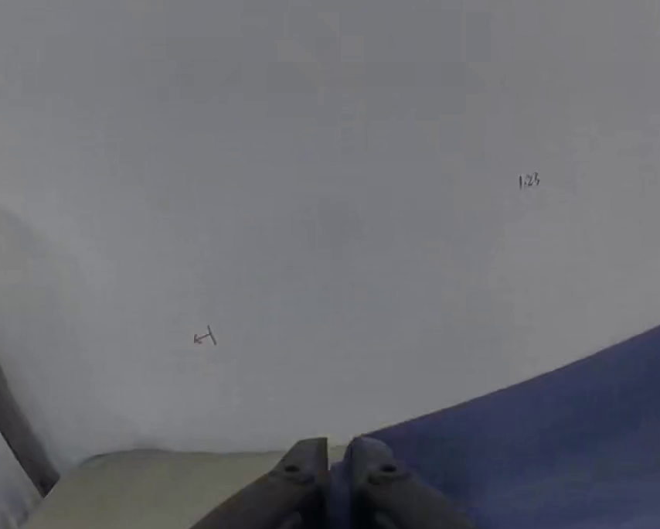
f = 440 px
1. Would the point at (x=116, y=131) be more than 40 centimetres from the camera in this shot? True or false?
True
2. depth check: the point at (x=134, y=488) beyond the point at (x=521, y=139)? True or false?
True
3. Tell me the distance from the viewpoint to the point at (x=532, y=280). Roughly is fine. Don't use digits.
Seventy-six centimetres
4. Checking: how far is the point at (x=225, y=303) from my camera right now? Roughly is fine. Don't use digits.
Eighty-one centimetres
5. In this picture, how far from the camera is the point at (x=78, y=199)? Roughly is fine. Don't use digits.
Seventy-six centimetres
